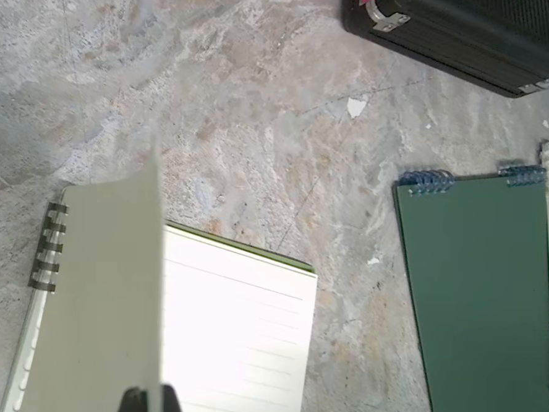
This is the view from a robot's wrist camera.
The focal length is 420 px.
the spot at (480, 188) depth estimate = 43.0cm
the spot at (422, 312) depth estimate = 37.4cm
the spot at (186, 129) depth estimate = 26.9cm
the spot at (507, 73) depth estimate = 41.8cm
